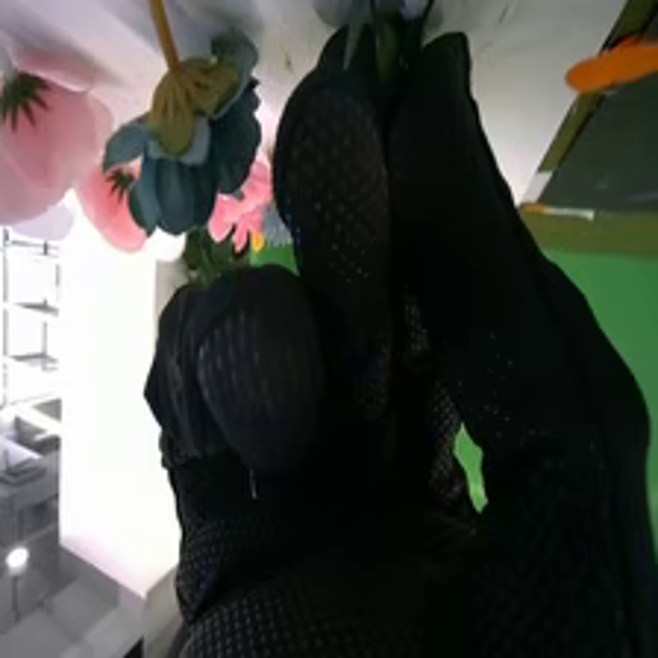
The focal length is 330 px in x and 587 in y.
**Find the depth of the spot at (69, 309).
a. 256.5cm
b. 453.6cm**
a

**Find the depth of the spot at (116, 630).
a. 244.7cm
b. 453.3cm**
a

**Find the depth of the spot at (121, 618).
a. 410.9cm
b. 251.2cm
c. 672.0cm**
b

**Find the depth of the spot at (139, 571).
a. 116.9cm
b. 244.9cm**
b

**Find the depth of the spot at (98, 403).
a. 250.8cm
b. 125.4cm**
a

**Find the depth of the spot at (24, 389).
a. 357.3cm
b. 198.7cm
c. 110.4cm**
a

